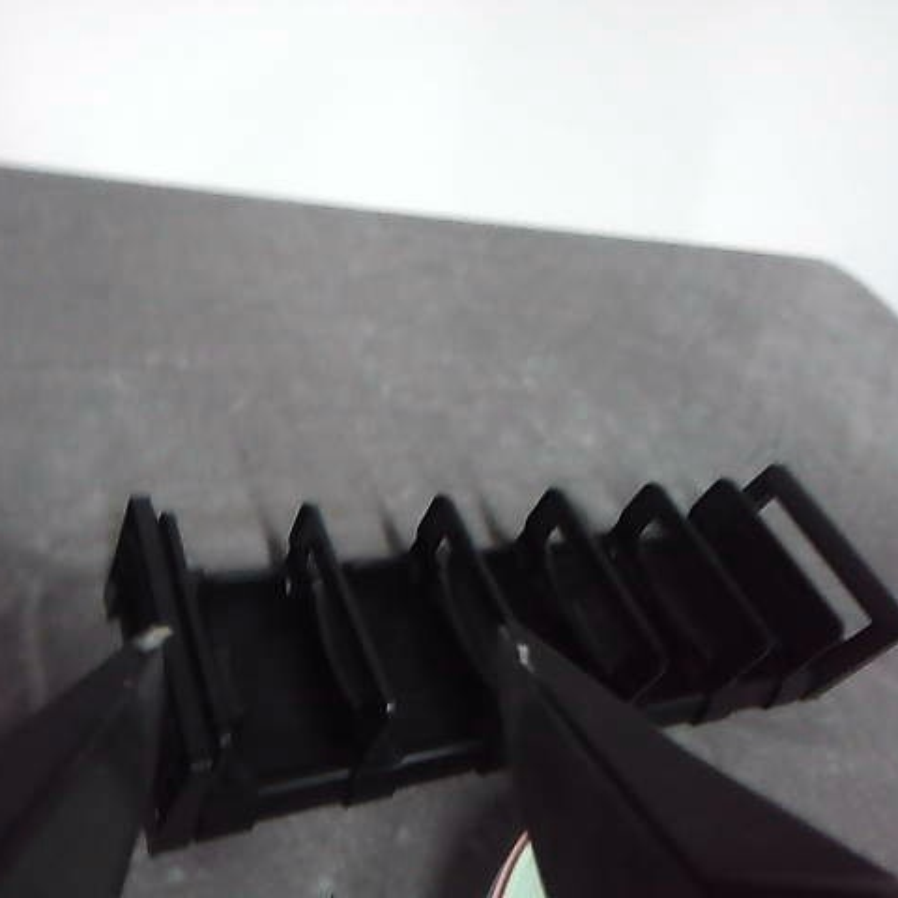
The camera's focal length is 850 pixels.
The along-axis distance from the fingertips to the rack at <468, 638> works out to 10 inches.
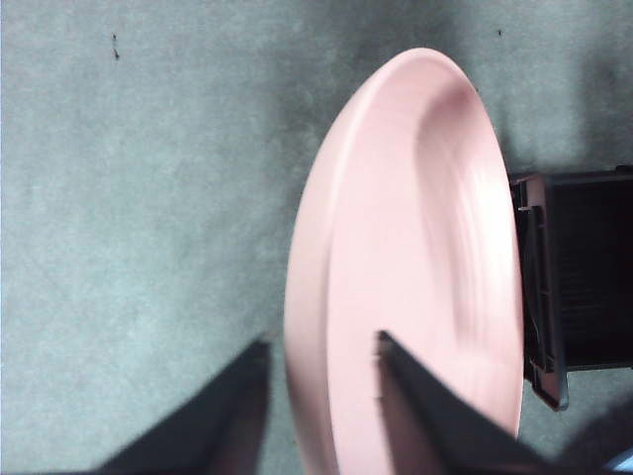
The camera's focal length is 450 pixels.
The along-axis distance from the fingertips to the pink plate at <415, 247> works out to 4 inches.
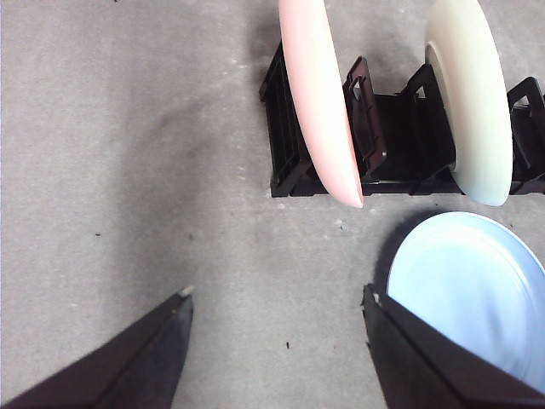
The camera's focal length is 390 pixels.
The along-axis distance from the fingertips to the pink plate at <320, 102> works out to 6 inches.
